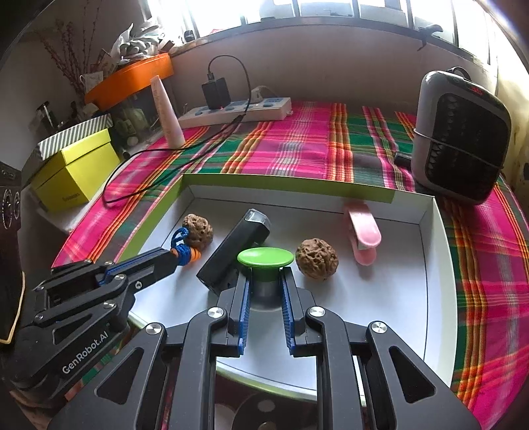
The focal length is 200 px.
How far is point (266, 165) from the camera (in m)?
0.24
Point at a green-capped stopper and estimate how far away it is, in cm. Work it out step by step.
Pixel: (265, 257)
Endpoints: (237, 256), (293, 258)
Apparent size = sqrt((293 - 237)**2 + (258 - 256)**2) = 56 px
Real size ~ 3.2 cm
Distance from the camera = focal length * real size / apparent size = 200 * 3.2 / 56 = 11.4 cm
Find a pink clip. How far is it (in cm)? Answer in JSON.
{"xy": [362, 233], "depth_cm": 12.8}
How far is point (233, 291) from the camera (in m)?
0.10
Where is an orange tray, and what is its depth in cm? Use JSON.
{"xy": [132, 78], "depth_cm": 31.4}
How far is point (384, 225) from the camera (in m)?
0.15
